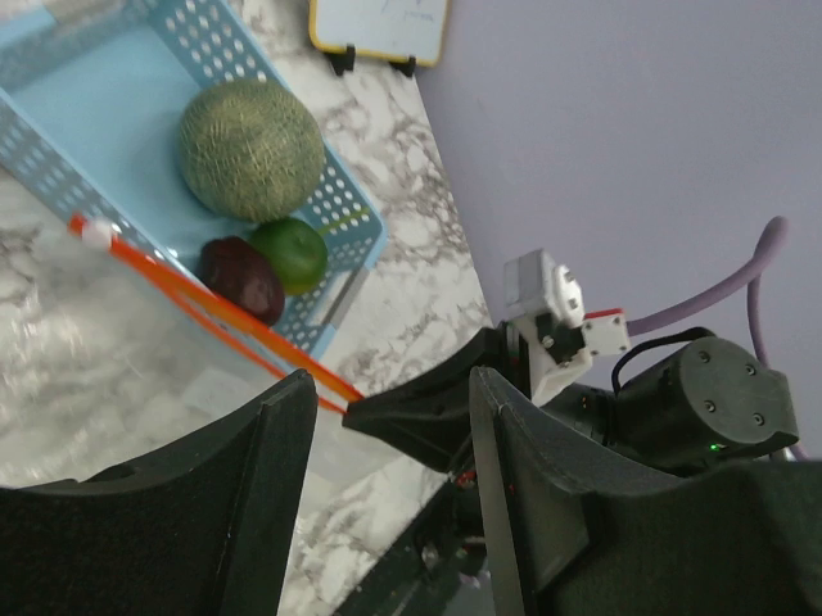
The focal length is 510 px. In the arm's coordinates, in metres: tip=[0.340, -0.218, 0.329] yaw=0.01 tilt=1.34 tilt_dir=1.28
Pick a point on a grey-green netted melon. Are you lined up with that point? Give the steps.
Grey-green netted melon: at (251, 148)
Going straight down, the gripper lands at: (32, 435)
Offset right in the picture ~ 0.066 m
Offset up in the picture ~ 0.210 m
Picture right, in the arm's axes = (cos(yaw), sin(yaw)) = (cos(0.01), sin(0.01)) = (1.000, 0.010)
Picture up, in the arm's axes = (-sin(yaw), cos(yaw)) = (-0.010, 1.000)
Move = offset right * picture right + offset up * picture up = 0.066 * (1.000, 0.010) + 0.210 * (-0.010, 1.000) = (0.064, 0.211) m
New position = tip + move = (0.340, -0.218) + (0.064, 0.211) = (0.404, -0.007) m
Length of the move = sqrt(0.064**2 + 0.211**2) = 0.220 m
Lined up (within 0.02 m)? 0.220 >= 0.02, so no
